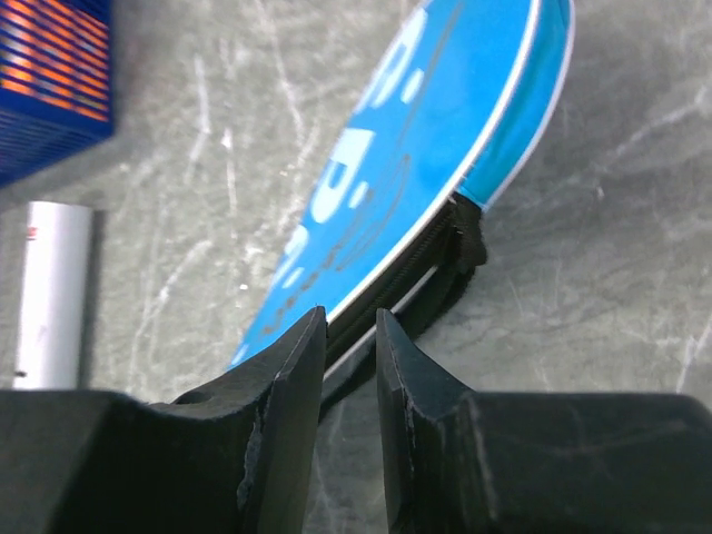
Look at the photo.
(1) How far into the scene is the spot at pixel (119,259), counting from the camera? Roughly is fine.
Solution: approximately 54cm
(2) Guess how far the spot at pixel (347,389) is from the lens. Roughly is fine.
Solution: approximately 38cm
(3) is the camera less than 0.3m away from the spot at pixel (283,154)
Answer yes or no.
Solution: no
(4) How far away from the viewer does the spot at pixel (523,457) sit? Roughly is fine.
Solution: approximately 3cm
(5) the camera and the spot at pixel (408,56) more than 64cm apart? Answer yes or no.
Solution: no
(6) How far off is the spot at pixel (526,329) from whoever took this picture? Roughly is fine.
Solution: approximately 32cm
